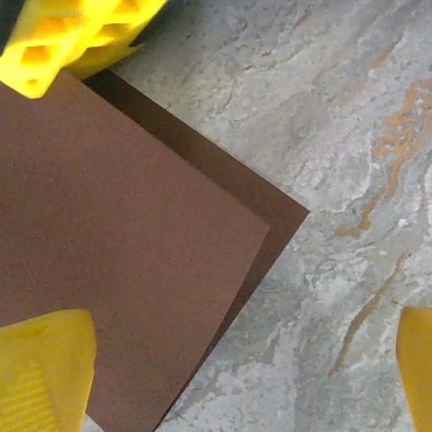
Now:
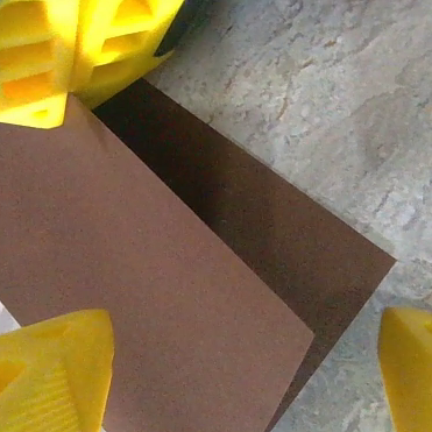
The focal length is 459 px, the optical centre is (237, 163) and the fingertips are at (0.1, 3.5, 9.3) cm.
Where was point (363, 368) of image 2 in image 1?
[283, 295]
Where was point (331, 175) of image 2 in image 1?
[263, 149]
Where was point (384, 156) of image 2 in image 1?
[303, 136]
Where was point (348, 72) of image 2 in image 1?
[279, 75]
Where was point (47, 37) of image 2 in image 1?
[70, 14]
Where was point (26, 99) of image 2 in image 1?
[31, 65]
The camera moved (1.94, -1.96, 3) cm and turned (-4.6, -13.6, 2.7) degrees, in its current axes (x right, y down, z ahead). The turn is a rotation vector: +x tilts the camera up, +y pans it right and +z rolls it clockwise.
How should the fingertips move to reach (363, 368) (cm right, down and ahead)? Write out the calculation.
Same point in image 1: (283, 295)
Lens distortion: small
Without the rotation = (283, 295) rotated by (4.6, 13.6, -2.7) degrees = (402, 257)
Disparity in y = 257 − 368 = -111 px
Pixels from centre = 257 − 163 = 94 px
Depth = (focal length × move down − pixels from centre × move ahead) / disparity = (459 × (-1.96) − 94 × 3) / (-111) = (-899.64 − 282) / (-111) = -1181.64 / (-111) = 10.6 cm
Right of the camera = (x − centre x) × depth / focal length = (363 − 237) × 10.6 / 459 = 2.9 cm
Down from the camera = (y − centre y) × depth / focal length = (368 − 163) × 10.6 / 459 = 4.7 cm
From the fingertips = (right, down, depth) − fingertips = (2.9, 4.7, 10.6) − (0.1, 3.5, 9.3) = (2.8, 1.2, 1.3) cm
Between the fingers? maybe
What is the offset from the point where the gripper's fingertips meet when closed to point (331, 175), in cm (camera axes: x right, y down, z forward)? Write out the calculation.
Same point in image 1: (263, 149)
Lens distortion: small
Without the rotation = (263, 149) rotated by (4.6, 13.6, -2.7) degrees = (375, 106)
Disparity in y = 106 − 175 = -69 px
Pixels from centre = 106 − 163 = -57 px
Depth = (focal length × move down − pixels from centre × move ahead) / disparity = (459 × (-1.96) − (-57) × 3) / (-69) = (-899.64 − (-171)) / (-69) = -728.64 / (-69) = 10.6 cm
Right of the camera = (x − centre x) × depth / focal length = (331 − 237) × 10.6 / 459 = 2.2 cm
Down from the camera = (y − centre y) × depth / focal length = (175 − 163) × 10.6 / 459 = 0.3 cm
From the fingertips = (right, down, depth) − fingertips = (2.2, 0.3, 10.6) − (0.1, 3.5, 9.3) = (2.1, -3.2, 1.3) cm
Between the fingers? no
